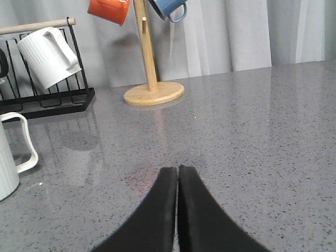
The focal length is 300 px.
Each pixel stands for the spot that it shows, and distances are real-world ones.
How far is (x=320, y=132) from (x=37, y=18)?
2.121ft

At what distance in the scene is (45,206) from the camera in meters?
0.33

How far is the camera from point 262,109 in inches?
19.45

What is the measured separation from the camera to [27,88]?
72.2 cm

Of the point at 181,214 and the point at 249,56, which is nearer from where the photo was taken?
the point at 181,214

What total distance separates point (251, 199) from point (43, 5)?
2.114 ft

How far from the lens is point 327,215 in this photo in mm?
259

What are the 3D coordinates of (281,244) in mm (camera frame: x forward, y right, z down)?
(236, 88, 92)

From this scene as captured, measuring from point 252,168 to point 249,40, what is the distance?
439 millimetres

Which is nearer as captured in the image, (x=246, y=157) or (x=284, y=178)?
(x=284, y=178)

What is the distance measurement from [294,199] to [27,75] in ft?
2.08

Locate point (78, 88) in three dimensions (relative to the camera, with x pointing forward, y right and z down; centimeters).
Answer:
(74.4, -21.9, -9.3)

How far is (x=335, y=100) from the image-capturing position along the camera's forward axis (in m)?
0.49

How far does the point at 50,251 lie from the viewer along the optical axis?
0.26 m

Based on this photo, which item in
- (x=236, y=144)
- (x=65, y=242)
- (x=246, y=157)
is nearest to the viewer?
(x=65, y=242)

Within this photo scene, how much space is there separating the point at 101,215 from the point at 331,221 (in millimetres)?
205

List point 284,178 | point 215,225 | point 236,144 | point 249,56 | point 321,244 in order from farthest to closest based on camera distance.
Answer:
point 249,56 > point 236,144 > point 284,178 > point 321,244 > point 215,225

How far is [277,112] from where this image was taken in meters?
0.47

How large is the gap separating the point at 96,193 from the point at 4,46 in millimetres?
469

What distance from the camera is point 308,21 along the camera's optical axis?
66.8 centimetres

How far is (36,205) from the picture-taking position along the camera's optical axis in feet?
1.08

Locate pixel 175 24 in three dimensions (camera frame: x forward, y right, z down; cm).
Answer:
(68.4, 1.8, -23.1)
